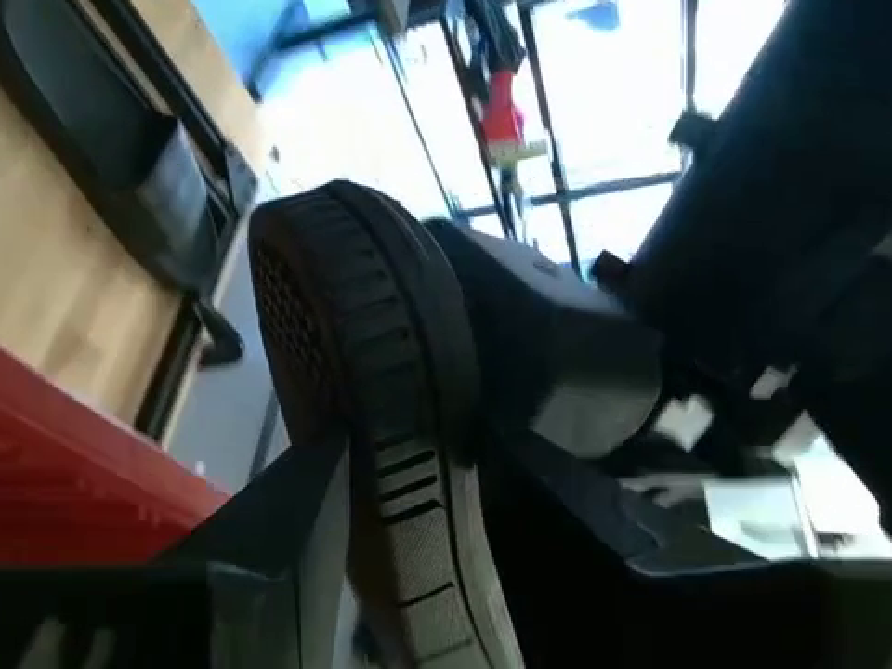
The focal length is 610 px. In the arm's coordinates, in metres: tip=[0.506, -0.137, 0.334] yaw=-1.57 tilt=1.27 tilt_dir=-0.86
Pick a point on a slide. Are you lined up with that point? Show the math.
Slide: at (400, 493)
Going straight down, the gripper lands at: (422, 438)
Offset right in the image: about -0.004 m
Offset up in the image: about -0.009 m
Image right, in the arm's axes = (cos(yaw), sin(yaw)) = (cos(-1.57), sin(-1.57)) = (0.001, -1.000)
Image up, in the arm's axes = (-sin(yaw), cos(yaw)) = (1.000, 0.001)
Move = offset right * image right + offset up * image up = -0.004 * (0.001, -1.000) + (-0.009) * (1.000, 0.001) = (-0.009, 0.004) m
New position = tip + move = (0.506, -0.137) + (-0.009, 0.004) = (0.497, -0.133) m
Length of the move = sqrt((-0.009)^2 + 0.004^2) = 0.010 m
Lined up (within 0.02 m)? 0.010 < 0.02, so yes
